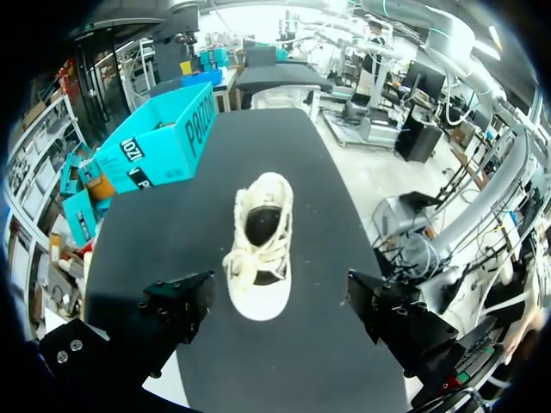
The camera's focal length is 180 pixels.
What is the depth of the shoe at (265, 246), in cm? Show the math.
Real size ≈ 7.7 cm
Edges: (233, 245), (290, 247)
Apparent size = sqrt((290 - 233)^2 + (247 - 245)^2) = 57 px
Distance = focal length * real size / apparent size = 180 * 7.7 / 57 = 24.3 cm
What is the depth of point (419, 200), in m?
0.869
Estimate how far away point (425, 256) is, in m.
0.738
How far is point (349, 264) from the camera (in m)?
0.309
